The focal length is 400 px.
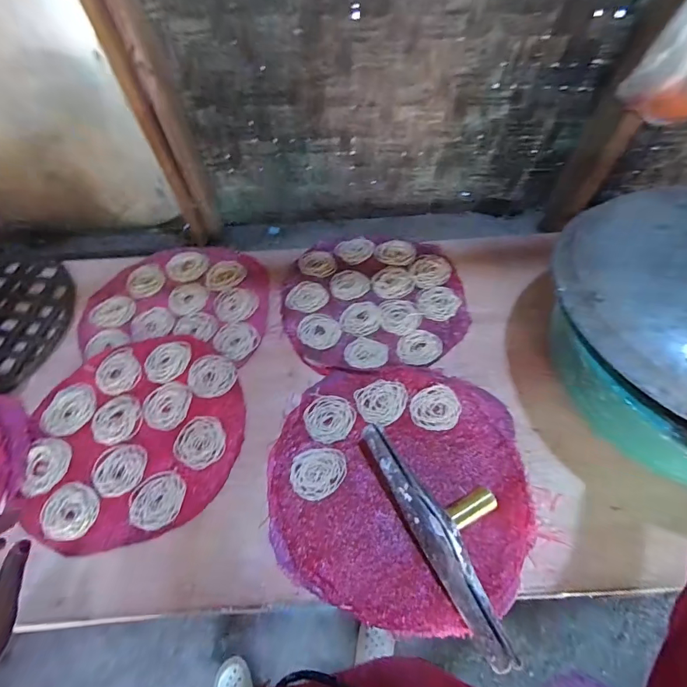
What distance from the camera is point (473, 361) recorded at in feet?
2.354

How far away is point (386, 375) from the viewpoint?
68.1 centimetres

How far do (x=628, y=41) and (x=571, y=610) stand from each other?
1482 mm

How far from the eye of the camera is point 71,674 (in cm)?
127.2

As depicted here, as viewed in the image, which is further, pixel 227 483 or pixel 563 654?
pixel 563 654

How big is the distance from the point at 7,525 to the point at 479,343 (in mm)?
798

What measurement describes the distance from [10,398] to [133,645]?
3.573 ft

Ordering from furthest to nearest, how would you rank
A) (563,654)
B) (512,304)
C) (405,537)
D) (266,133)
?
(563,654) > (266,133) > (512,304) > (405,537)

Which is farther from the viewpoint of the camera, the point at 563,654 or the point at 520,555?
the point at 563,654

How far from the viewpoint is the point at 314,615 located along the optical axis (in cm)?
130.4

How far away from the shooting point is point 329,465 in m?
0.611

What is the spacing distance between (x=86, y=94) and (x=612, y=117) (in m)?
1.049

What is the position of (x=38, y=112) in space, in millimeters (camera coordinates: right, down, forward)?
(-623, -472, 810)

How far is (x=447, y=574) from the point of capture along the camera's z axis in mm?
486

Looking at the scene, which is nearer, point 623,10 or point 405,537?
point 405,537

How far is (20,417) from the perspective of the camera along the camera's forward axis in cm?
66.9

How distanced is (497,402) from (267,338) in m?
0.419

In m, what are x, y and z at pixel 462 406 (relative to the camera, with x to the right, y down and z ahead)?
(0.194, 0.104, 0.650)

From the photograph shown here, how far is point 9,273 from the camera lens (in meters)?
0.862

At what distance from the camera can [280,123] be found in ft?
2.716

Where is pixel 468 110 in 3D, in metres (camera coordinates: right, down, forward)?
(0.256, -0.479, 0.815)

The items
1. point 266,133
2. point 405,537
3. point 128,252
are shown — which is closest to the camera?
point 405,537

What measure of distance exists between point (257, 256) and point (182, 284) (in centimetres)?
16.5
